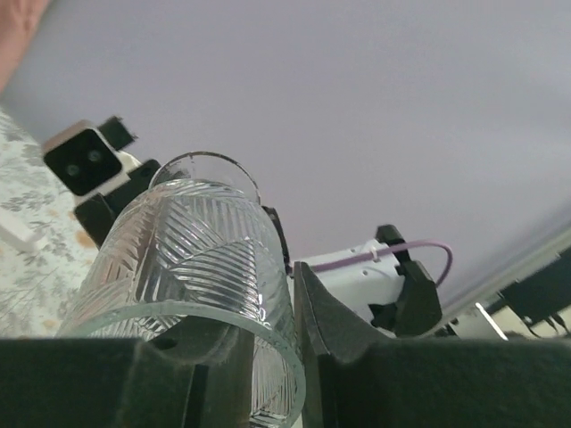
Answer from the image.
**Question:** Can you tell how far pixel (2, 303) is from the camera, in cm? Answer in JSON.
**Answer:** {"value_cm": 48.2}

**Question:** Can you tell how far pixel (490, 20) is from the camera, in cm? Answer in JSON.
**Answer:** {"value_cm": 71.3}

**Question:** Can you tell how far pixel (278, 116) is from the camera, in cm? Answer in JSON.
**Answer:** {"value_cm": 78.5}

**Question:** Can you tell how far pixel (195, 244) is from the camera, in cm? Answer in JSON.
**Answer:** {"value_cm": 11.3}

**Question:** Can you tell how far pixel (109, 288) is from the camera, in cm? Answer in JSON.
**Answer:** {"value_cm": 9.9}

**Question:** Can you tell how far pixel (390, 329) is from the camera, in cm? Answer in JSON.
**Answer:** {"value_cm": 47.0}

